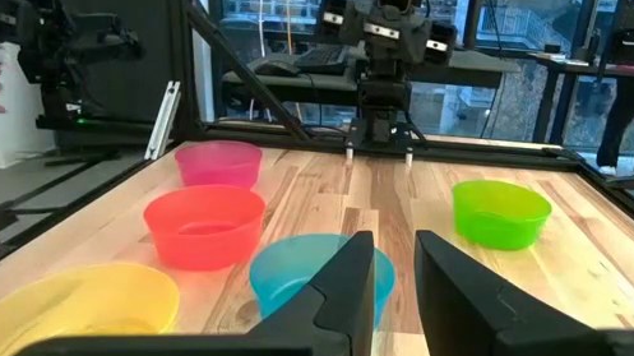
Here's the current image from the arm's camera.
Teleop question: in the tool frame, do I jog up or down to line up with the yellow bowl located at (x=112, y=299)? down
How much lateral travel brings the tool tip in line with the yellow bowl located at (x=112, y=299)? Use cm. left: 20.7 centimetres
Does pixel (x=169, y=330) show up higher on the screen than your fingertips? no
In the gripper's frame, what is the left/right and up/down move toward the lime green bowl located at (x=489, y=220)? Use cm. right: 13.6 centimetres, down: 15.5 centimetres
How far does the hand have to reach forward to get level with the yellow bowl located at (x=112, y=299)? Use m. 0.176 metres
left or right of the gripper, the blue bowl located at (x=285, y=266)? left
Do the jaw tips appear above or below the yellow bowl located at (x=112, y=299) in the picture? above
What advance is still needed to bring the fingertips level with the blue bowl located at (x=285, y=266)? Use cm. 22.9 centimetres
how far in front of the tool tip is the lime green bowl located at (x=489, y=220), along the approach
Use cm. 33.0 centimetres
